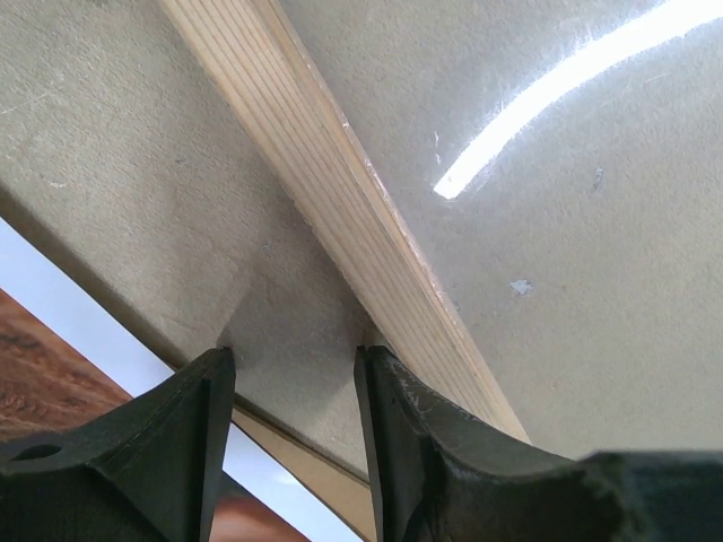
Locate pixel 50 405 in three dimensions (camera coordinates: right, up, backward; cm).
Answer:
(-9.7, -4.2, -14.2)

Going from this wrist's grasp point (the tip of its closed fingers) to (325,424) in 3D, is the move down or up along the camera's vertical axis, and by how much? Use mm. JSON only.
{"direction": "down", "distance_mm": 25}

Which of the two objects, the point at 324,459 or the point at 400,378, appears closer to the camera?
the point at 400,378

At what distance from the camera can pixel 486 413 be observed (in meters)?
0.165

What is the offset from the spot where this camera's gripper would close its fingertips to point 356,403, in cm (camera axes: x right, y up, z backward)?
(1.8, -1.8, -1.5)

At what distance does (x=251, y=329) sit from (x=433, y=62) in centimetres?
8.8

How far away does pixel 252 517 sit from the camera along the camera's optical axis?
0.573ft

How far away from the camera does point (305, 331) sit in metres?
0.147

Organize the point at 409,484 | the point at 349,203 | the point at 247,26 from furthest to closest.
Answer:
the point at 349,203 > the point at 247,26 > the point at 409,484

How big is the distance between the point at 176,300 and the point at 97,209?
3.3 centimetres

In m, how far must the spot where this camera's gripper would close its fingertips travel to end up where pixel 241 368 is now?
0.019

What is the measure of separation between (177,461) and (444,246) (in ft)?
0.296

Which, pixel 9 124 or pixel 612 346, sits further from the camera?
pixel 612 346

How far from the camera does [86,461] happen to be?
6.1cm

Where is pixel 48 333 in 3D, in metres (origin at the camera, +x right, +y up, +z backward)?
(-0.090, -0.018, -0.131)

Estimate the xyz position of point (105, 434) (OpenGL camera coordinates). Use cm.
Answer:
(-4.3, -2.7, -7.7)

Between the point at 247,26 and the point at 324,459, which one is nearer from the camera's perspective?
the point at 247,26

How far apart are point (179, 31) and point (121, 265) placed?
0.063 meters

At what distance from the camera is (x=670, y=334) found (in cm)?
16.8

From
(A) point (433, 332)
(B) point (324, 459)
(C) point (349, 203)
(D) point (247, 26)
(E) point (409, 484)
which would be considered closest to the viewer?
(E) point (409, 484)

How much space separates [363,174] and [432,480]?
0.080 m

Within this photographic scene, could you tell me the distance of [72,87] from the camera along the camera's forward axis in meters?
0.109

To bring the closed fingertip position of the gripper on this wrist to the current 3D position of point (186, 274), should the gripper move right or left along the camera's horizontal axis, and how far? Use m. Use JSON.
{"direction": "left", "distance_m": 0.030}

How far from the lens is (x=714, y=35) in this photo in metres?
0.128

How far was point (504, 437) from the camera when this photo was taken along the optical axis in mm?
82

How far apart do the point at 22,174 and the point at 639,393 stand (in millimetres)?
206

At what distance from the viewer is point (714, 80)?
0.436 ft
